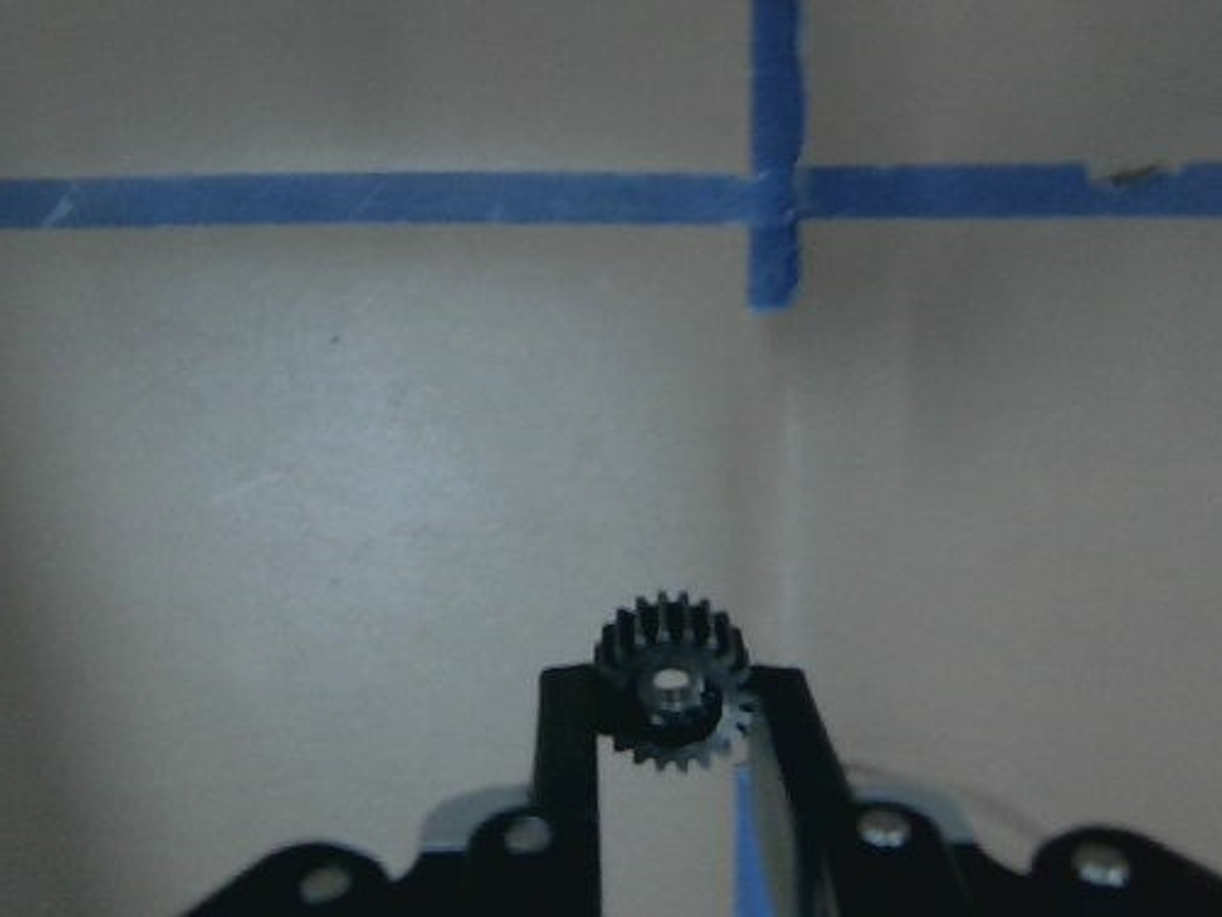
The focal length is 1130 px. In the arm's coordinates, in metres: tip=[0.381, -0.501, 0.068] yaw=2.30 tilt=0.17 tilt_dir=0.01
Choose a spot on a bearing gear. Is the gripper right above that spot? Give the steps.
Bearing gear: pixel (671, 662)
Spot straight below the gripper: (671, 740)
Offset right in the image: about 0.000 m
Offset up in the image: about 0.016 m
Image right, in the arm's axes = (cos(yaw), sin(yaw)) = (cos(2.30), sin(2.30)) = (-0.666, 0.746)
Image up, in the arm's axes = (-sin(yaw), cos(yaw)) = (-0.746, -0.666)
Move = offset right * image right + offset up * image up = 0.000 * (-0.666, 0.746) + 0.016 * (-0.746, -0.666) = (-0.012, -0.011) m
Target = tip + move = (0.381, -0.501) + (-0.012, -0.011) = (0.369, -0.512) m
Distance to move = sqrt((-0.012)^2 + (-0.011)^2) = 0.016 m
Lined up (within 0.02 m)? 0.016 < 0.02, so yes
